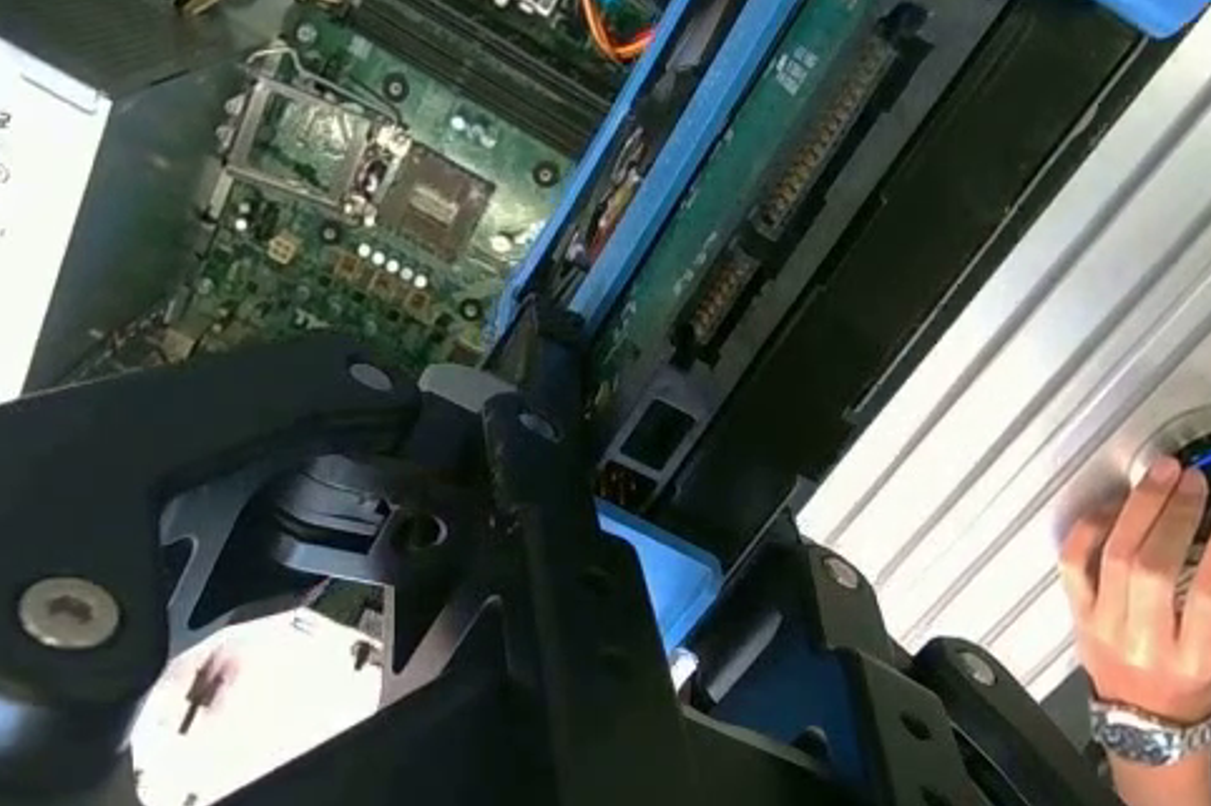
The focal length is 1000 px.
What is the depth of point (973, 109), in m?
0.108
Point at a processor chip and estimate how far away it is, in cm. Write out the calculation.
Location: (433, 202)
Edge pixels: (395, 181), (476, 226)
Size in pixels = √((476 − 395)² + (226 − 181)²) = 93 px
Actual size ≈ 4.2 cm
Depth = focal length × actual size ÷ size in pixels = 1000 × 4.2 ÷ 93 = 45.2 cm
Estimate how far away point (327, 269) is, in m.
0.474
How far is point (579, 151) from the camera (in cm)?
43.4
